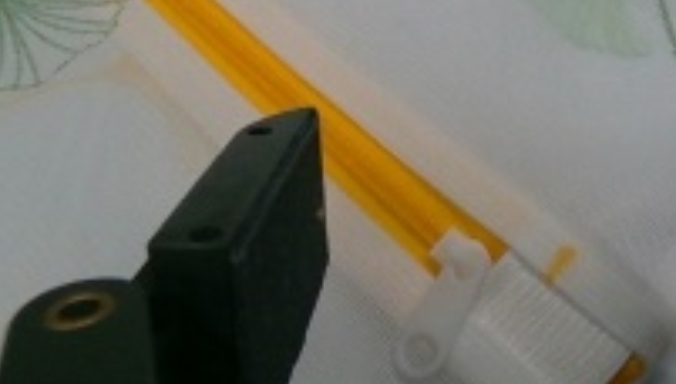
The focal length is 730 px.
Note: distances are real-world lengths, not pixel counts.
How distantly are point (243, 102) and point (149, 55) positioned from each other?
0.084ft

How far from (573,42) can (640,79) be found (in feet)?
0.056

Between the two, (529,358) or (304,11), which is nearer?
(529,358)

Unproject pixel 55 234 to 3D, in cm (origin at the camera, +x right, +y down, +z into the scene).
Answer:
(-5.2, 0.7, 15.0)

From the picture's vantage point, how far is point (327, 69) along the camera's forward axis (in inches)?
6.22

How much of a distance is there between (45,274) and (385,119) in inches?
2.70

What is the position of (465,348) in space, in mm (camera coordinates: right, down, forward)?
(22, 27, 128)

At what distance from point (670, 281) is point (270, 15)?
102 millimetres

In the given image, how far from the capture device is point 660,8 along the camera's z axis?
0.156m

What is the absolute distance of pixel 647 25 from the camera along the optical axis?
0.506 ft

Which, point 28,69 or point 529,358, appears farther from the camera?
point 28,69

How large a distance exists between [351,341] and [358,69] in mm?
58

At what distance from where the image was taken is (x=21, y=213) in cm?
15.3

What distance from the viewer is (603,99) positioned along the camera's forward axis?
14.7 cm

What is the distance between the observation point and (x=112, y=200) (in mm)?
152

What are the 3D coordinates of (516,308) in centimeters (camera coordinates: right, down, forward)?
(3.2, 2.0, 12.9)

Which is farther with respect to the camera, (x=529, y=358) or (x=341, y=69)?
(x=341, y=69)

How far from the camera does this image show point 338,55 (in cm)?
16.0

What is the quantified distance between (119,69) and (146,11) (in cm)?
1.5

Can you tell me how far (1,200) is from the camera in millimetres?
155

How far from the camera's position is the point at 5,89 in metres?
0.166
